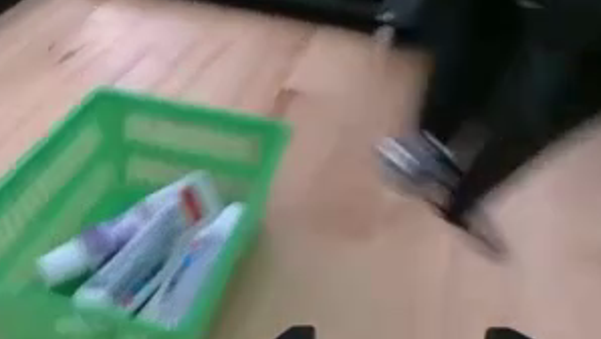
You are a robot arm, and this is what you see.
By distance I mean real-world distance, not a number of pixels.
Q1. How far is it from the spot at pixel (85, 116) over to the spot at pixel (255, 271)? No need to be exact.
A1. approx 5 in

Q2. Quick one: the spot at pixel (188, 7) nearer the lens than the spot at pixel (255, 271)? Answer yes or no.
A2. no

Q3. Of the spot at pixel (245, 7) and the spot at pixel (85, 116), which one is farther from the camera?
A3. The more distant is the spot at pixel (245, 7).

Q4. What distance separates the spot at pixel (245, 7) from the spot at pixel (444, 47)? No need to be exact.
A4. Around 17 in.

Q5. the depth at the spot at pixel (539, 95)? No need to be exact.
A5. 7 in or so.

